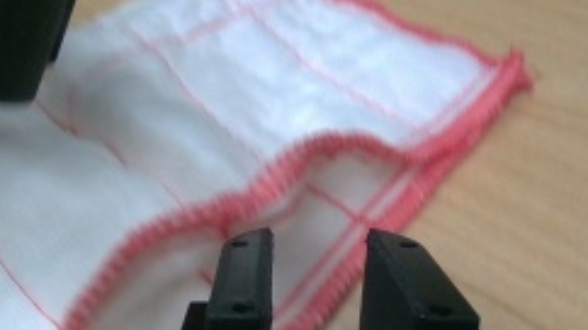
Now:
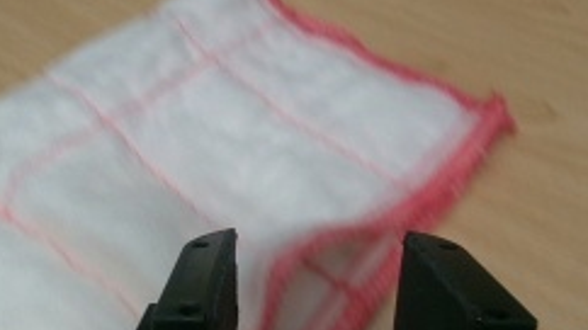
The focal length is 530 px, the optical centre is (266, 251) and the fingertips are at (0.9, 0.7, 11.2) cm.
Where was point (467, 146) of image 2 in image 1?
[485, 99]
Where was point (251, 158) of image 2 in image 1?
[282, 102]
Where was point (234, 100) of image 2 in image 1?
[268, 50]
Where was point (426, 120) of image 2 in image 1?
[446, 75]
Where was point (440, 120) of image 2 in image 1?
[460, 76]
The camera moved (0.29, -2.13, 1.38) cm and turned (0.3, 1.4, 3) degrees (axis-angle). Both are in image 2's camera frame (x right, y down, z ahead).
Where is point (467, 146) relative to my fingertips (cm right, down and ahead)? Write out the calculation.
Same point in image 1: (485, 99)
Lens distortion: small
Without the rotation = (485, 99) rotated by (-0.3, -1.4, -3) degrees = (462, 93)
Parallax in y = 93 - 146 = -53 px
Pixels from centre = 93 - 251 = -158 px
Depth = (focal length × move down - pixels from centre × move ahead) / parallax = (530 × (-2.13) - (-158) × 1.38) / (-53) = (-1128.9 - (-218.04)) / (-53) = -910.86 / (-53) = 17.2 cm
Right of the camera = (x - centre x) × depth / focal length = (467 - 266) × 17.2 / 530 = 6.5 cm
Down from the camera = (y - centre y) × depth / focal length = (146 - 251) × 17.2 / 530 = -3.4 cm
From the fingertips = (right, down, depth) - fingertips = (6.5, -3.4, 17.2) - (0.9, 0.7, 11.2) = (5.6, -4.1, 6.0) cm
Between the fingers? no
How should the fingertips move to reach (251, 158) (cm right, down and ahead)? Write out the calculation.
Same point in image 1: (282, 102)
Lens distortion: small
Without the rotation = (282, 102) rotated by (-0.3, -1.4, -3) degrees = (261, 105)
Parallax in y = 105 - 158 = -53 px
Pixels from centre = 105 - 251 = -146 px
Depth = (focal length × move down - pixels from centre × move ahead) / parallax = (530 × (-2.13) - (-146) × 1.38) / (-53) = (-1128.9 - (-201.48)) / (-53) = -927.42 / (-53) = 17.5 cm
Right of the camera = (x - centre x) × depth / focal length = (251 - 266) × 17.5 / 530 = -0.5 cm
Down from the camera = (y - centre y) × depth / focal length = (158 - 251) × 17.5 / 530 = -3.1 cm
From the fingertips = (right, down, depth) - fingertips = (-0.5, -3.1, 17.5) - (0.9, 0.7, 11.2) = (-1.4, -3.8, 6.3) cm
Between the fingers? no
